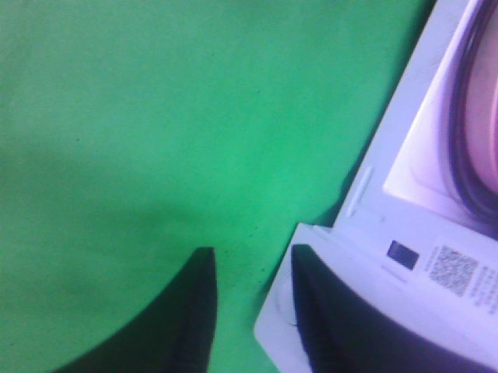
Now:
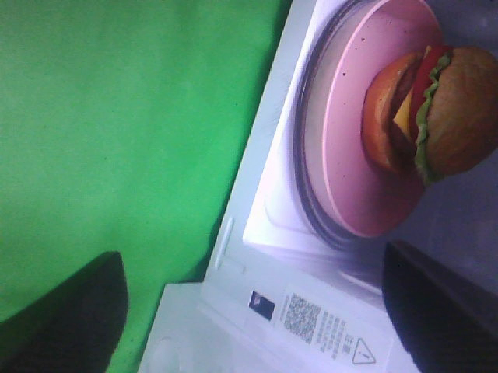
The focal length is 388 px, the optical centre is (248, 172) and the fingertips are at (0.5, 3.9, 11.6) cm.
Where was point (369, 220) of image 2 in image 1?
out of view
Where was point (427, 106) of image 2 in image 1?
out of view
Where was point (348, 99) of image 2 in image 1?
out of view
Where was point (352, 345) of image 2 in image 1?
out of view
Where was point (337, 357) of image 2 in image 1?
[494, 313]
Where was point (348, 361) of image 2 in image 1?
out of view
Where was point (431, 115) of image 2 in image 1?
out of view
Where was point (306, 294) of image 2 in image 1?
[460, 247]
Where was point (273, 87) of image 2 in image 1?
[435, 29]
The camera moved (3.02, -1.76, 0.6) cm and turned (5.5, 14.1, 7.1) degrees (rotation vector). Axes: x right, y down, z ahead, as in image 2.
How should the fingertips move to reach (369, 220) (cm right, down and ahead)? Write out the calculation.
Same point in image 1: out of view, so can't triangulate
Depth ≈ 33.9 cm
Right of the camera ≈ 10.4 cm
Down from the camera ≈ 4.2 cm
Offset = (right, down, depth) − fingertips = (10.4, 4.2, 33.9) − (0.5, 3.9, 11.6) = (9.9, 0.3, 22.3) cm
Is that point where the fingertips would close? no
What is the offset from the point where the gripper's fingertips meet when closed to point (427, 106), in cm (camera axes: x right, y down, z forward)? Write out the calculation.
Same point in image 1: out of view, so can't triangulate
Depth ≈ 28.8 cm
Right of the camera ≈ 13.1 cm
Down from the camera ≈ -4.9 cm
Offset = (right, down, depth) − fingertips = (13.1, -4.9, 28.8) − (0.5, 3.9, 11.6) = (12.6, -8.8, 17.2) cm
Is that point where the fingertips would close? no
